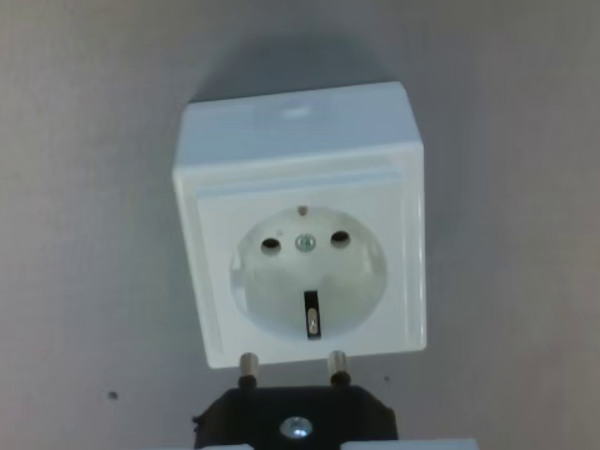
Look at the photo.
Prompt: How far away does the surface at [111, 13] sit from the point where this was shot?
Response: 210 mm

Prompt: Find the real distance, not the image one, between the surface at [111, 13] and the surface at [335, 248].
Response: 89 mm

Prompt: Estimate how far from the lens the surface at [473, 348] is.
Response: 264 mm

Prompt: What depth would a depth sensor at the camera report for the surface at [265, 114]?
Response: 207 mm

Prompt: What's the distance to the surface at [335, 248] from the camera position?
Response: 207 mm

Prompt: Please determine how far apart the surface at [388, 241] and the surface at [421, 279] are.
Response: 15 mm

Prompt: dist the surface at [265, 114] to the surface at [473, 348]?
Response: 116 mm

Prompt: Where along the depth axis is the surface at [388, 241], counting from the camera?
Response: 187 mm

